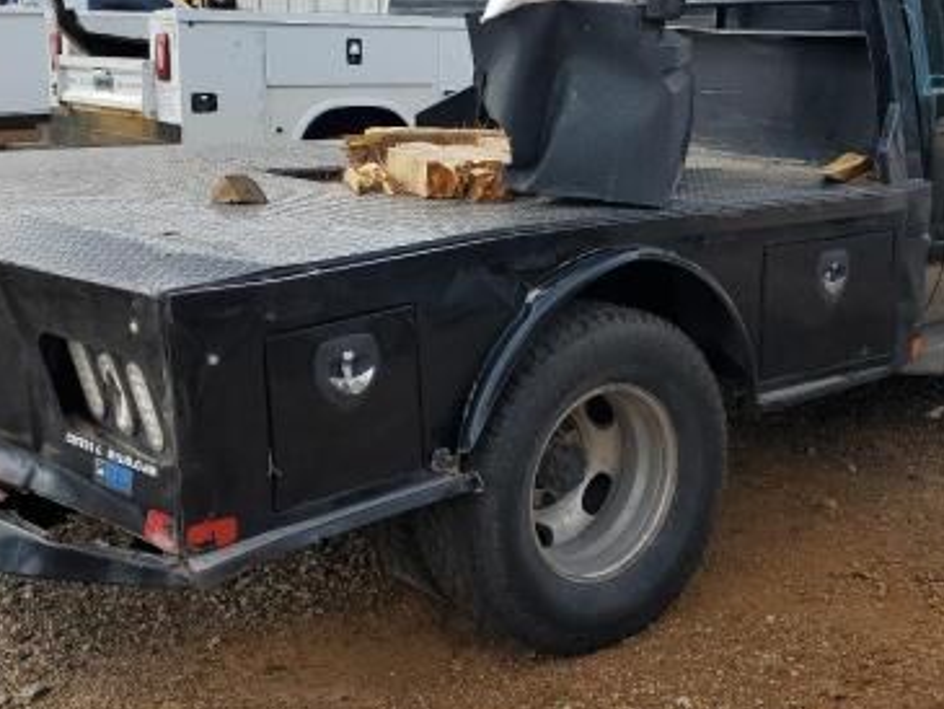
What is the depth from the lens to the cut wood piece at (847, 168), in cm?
427.0
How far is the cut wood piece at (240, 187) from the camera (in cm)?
347.9
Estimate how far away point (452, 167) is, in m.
3.686
